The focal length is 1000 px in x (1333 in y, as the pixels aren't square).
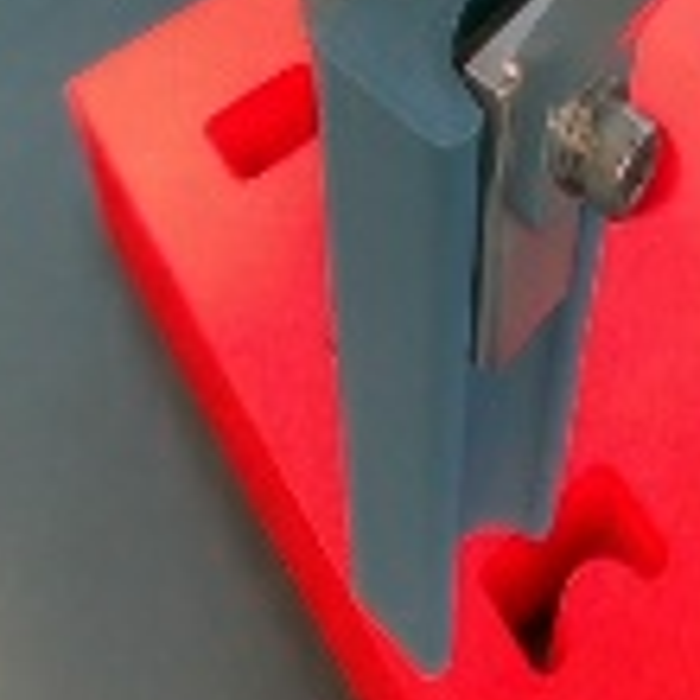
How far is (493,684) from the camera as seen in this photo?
0.216 m

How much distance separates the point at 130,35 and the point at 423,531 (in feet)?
0.895

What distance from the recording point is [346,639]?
253 mm

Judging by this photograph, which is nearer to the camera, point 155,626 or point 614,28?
point 614,28

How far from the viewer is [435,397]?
5.74 inches

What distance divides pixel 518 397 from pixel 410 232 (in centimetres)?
5.3

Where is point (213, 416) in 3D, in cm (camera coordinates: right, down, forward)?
(-4.1, 1.5, 30.0)

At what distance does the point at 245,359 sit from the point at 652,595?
0.111 meters

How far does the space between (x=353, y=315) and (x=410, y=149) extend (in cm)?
3.3

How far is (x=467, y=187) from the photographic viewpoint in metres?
0.121

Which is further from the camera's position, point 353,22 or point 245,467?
point 245,467

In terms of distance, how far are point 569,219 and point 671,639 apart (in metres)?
0.111

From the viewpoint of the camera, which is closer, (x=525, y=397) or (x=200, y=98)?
(x=525, y=397)

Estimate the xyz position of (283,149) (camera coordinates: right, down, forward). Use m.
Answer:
(-0.021, -0.047, 0.322)

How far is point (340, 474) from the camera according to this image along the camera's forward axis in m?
0.243

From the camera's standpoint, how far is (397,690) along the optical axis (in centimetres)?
22.3

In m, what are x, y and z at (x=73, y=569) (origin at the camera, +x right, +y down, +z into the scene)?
(-0.080, 0.048, 0.289)

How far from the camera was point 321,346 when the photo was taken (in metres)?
0.260

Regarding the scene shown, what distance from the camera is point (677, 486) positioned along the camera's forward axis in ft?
0.776

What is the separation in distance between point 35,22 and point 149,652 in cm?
21.2

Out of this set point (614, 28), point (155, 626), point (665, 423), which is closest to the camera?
point (614, 28)

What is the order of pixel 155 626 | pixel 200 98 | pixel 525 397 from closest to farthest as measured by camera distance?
1. pixel 525 397
2. pixel 155 626
3. pixel 200 98

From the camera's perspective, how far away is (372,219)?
0.133 meters
